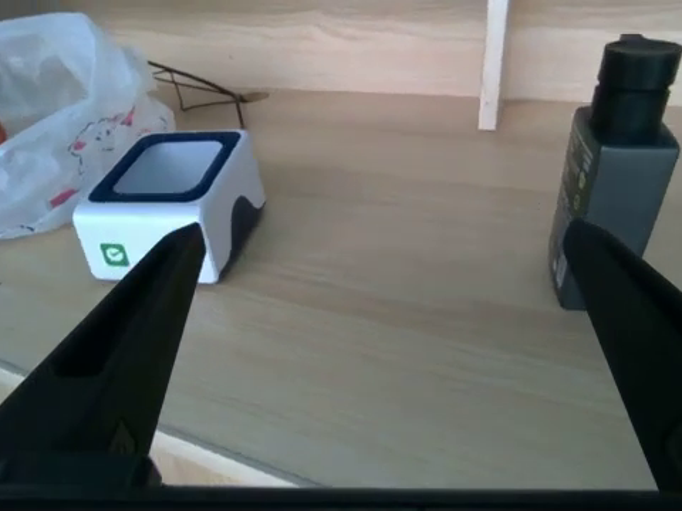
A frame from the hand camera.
Can you tell if the point at 452,203 is closer to the camera than the point at 496,364? Reply YES or NO.
=> NO
Find the real distance, not the image one, between the point at 496,364 and the point at 306,395. Answer in a sentence.
=> The point at 496,364 and the point at 306,395 are 97 mm apart.
what's the real distance the point at 290,239 to the point at 452,203
Answer in a sentence.
=> Measured in 3D, the distance from the point at 290,239 to the point at 452,203 is 126 mm.
